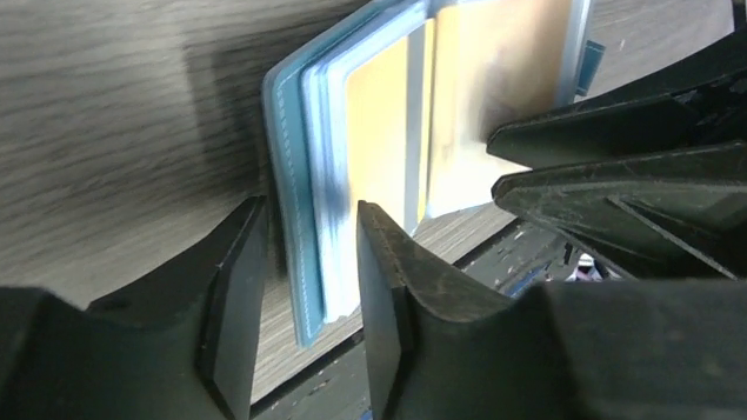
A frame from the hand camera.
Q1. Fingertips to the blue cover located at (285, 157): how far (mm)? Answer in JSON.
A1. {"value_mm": 24}

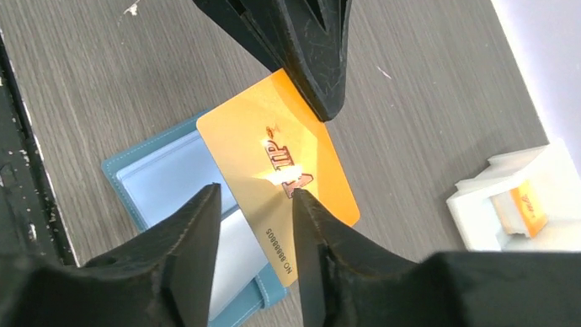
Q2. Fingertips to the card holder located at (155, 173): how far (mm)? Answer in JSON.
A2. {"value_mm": 149}

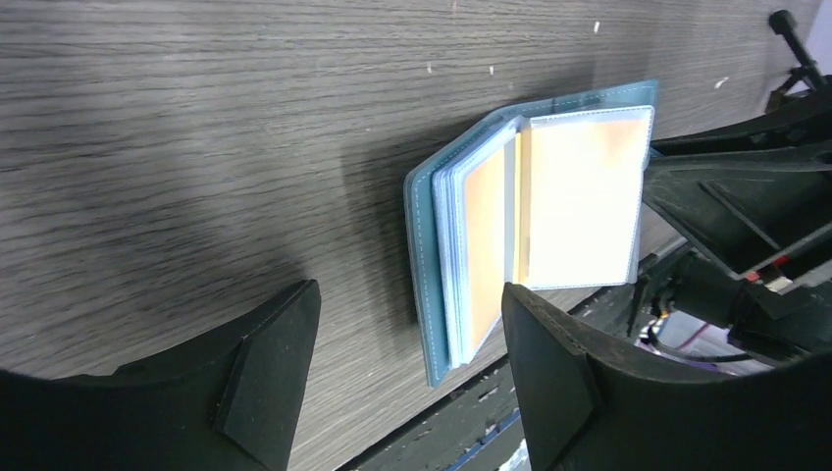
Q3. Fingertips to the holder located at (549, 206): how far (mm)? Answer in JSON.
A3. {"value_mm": 90}

